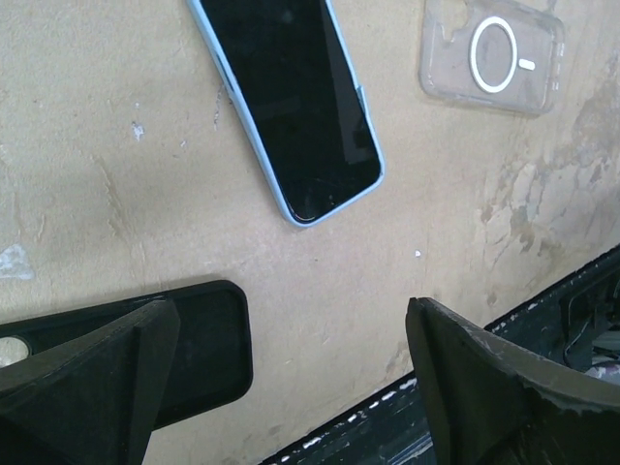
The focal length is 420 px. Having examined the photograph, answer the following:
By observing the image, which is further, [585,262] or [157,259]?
[585,262]

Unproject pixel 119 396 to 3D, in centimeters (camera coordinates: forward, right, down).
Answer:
(10.3, -4.8, 4.1)

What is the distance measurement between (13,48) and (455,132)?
27.4 cm

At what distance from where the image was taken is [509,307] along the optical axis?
1.271ft

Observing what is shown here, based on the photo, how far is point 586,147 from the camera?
1.326 feet

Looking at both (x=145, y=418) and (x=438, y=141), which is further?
(x=438, y=141)

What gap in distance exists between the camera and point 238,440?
268 millimetres

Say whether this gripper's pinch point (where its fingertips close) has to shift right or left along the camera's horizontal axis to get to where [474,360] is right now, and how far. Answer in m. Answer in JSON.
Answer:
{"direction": "right", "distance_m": 0.042}

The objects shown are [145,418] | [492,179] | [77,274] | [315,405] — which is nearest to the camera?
[145,418]

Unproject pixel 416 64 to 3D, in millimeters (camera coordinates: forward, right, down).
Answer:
(285, 73, -115)

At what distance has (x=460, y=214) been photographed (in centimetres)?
33.2

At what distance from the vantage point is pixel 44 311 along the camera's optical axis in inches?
7.96

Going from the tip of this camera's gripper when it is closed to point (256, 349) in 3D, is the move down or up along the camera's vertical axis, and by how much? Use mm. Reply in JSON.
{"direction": "down", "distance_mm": 47}

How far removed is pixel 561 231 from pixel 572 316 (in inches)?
3.71

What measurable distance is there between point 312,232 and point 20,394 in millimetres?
207

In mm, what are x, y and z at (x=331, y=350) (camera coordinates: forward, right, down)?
(292, 15, 83)

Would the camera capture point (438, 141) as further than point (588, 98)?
No

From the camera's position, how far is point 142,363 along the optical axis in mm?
117

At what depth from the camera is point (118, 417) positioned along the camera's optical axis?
0.337ft

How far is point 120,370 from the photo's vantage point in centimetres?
10.4

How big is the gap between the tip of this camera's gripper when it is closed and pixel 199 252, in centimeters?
10.4

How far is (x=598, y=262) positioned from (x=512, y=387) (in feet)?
1.55

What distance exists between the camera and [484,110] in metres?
0.33

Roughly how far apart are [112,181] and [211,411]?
0.15 metres

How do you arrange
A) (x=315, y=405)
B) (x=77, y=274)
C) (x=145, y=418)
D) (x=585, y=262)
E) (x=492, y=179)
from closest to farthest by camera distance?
(x=145, y=418), (x=77, y=274), (x=315, y=405), (x=492, y=179), (x=585, y=262)

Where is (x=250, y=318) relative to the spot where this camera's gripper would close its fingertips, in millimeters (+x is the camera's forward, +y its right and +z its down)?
(109, -31, 26)

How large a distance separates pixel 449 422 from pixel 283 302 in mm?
168
